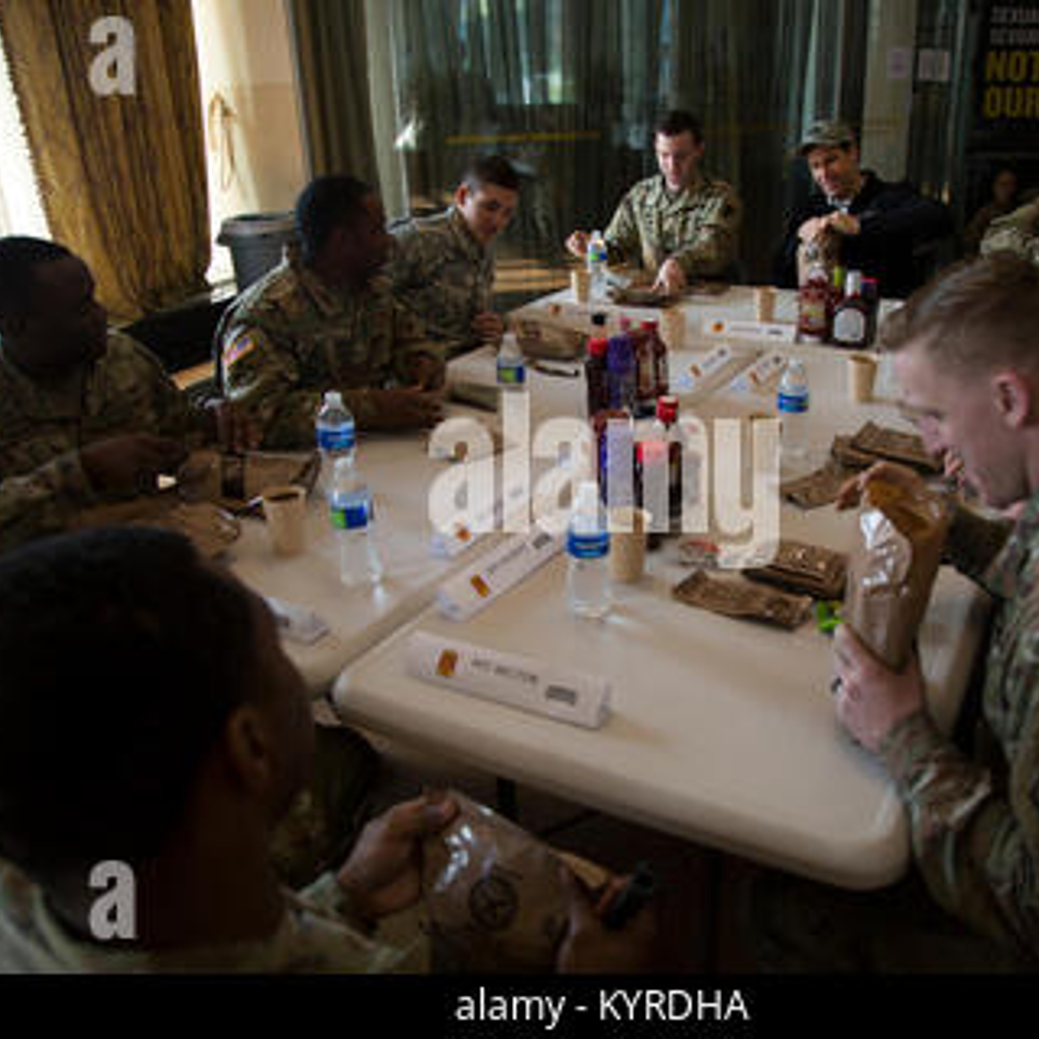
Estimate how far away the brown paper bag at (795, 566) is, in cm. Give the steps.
Edge pixels: (743, 570), (843, 596)
Actual size ≈ 17.7 cm
Size in pixels = √((843 - 743)² + (596 - 570)²) = 103 px
Focal length ≈ 950 px
Depth = focal length · actual size / size in pixels = 950 · 17.7 / 103 = 163.3 cm
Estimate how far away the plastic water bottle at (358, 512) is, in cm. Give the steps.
Edge pixels: (343, 456), (362, 586)
Actual size ≈ 23.4 cm
Size in pixels = √((362 - 343)² + (586 - 456)²) = 131 px
Depth = focal length · actual size / size in pixels = 950 · 23.4 / 131 = 169.7 cm
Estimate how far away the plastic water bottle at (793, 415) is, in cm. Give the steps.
Edge pixels: (793, 359), (793, 461)
Actual size ≈ 25.6 cm
Size in pixels = 461 - 359 = 102 px
Depth = focal length · actual size / size in pixels = 950 · 25.6 / 102 = 238.4 cm
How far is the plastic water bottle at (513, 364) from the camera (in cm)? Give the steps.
Edge pixels: (510, 331), (510, 391)
Actual size ≈ 16.5 cm
Size in pixels = 391 - 331 = 60 px
Depth = focal length · actual size / size in pixels = 950 · 16.5 / 60 = 261.2 cm
